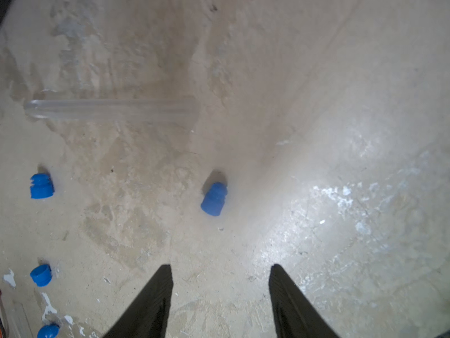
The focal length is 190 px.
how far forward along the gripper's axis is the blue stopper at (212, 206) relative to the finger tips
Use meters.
0.048 m
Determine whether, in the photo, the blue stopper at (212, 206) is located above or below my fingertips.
above
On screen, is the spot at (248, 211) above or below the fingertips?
above
